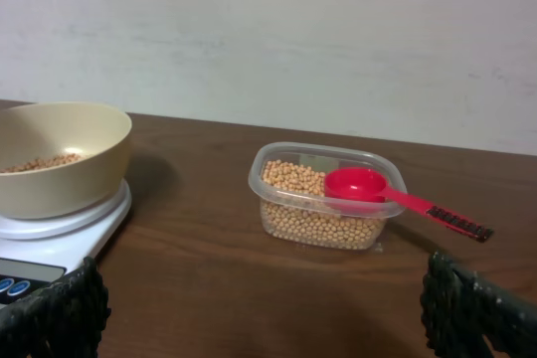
Does the TCP fall short of the white scale seen at (8, 255) after 0.08 meters along its heading? yes
Before grasping the white scale seen at (8, 255), does the gripper need to go left? yes
In a straight line, how far is the bowl seen at (24, 133) from the fingertips? Report lengths in m. Round it. 0.39 meters
